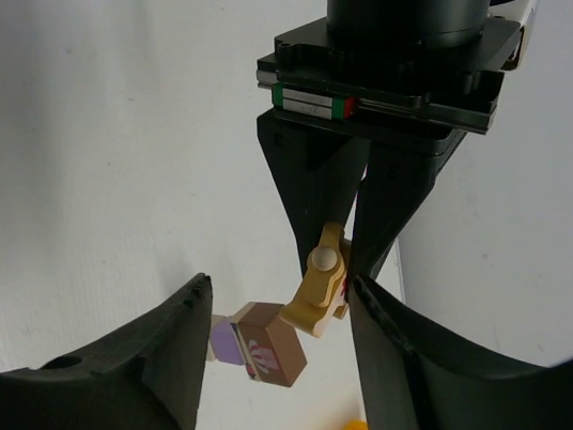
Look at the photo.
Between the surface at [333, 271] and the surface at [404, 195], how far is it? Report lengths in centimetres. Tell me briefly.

Estimated: 4.3 cm.

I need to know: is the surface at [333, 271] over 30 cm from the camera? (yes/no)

No.

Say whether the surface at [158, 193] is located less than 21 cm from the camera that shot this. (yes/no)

No.

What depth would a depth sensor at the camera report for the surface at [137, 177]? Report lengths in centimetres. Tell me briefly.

Looks like 34.5 cm.

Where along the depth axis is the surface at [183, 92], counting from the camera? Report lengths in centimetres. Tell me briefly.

The camera is 39.0 cm from the surface at [183, 92].

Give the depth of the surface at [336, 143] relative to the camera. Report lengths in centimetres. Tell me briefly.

Estimated at 15.9 cm.

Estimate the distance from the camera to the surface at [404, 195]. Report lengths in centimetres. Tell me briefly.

Approximately 13.7 cm.

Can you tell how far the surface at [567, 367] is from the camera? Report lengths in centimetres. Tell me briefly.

Depth: 4.0 cm.

